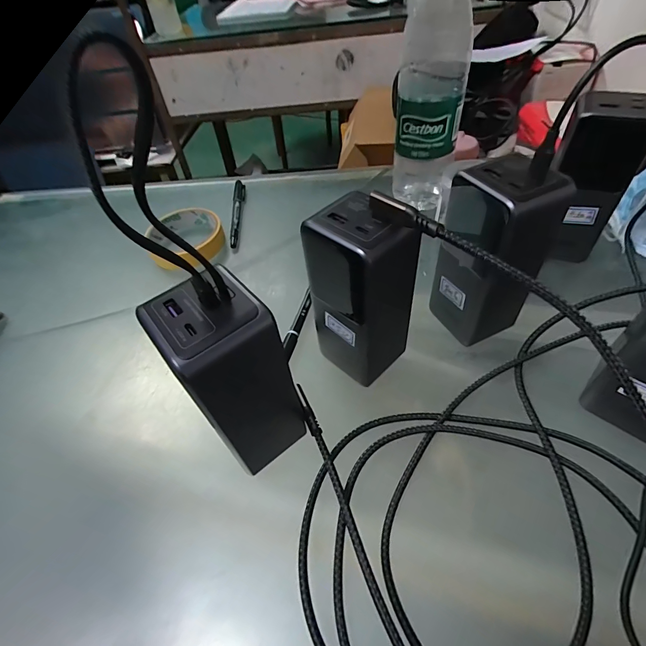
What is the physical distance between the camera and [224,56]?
95.7 centimetres

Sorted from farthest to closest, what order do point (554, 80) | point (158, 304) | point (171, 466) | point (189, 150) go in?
point (189, 150), point (554, 80), point (171, 466), point (158, 304)

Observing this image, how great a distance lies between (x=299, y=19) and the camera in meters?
1.053

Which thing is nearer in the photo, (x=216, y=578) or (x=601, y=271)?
(x=601, y=271)

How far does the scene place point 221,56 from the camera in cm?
95.6

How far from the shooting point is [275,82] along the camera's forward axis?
40.31 inches

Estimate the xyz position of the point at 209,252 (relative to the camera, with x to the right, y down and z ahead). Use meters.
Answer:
(-0.122, -0.076, 0.394)

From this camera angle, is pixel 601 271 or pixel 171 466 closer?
pixel 601 271

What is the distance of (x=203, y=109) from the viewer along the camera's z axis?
3.446 feet

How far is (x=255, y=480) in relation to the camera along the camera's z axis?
1.697 feet

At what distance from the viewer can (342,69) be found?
1002mm

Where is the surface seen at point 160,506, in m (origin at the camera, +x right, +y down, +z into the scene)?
(-0.205, 0.232, 0.462)

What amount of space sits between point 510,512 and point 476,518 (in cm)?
3.2

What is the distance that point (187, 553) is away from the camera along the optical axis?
48.3 centimetres

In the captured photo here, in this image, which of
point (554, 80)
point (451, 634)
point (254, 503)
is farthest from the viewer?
point (554, 80)

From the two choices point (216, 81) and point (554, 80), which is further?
point (216, 81)

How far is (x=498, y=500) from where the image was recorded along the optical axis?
1.161 feet

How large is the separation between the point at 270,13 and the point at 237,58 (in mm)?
249

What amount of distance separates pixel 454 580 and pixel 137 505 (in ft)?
1.199

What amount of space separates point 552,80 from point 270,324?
80.4cm

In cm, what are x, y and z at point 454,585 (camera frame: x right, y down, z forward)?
(11.3, 22.6, 31.4)

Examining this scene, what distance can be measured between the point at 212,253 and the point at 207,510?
0.341m

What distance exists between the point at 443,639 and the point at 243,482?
30.1cm
